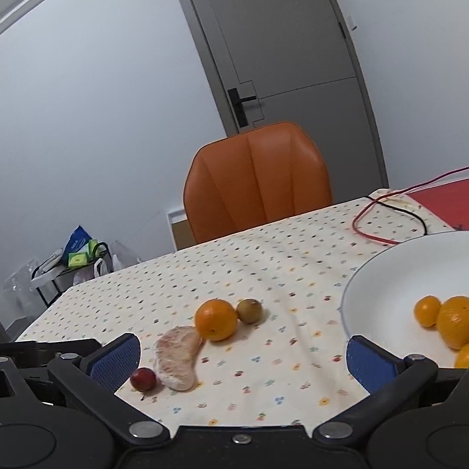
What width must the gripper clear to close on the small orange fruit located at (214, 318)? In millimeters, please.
about 43 mm

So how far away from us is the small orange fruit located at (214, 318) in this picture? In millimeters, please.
about 312 mm

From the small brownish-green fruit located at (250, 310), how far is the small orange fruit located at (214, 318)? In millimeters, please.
about 39 mm

